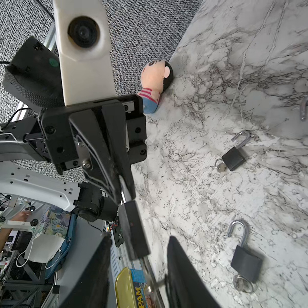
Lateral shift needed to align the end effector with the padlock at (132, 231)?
0.3 cm to the left
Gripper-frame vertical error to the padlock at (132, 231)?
0.7 cm up
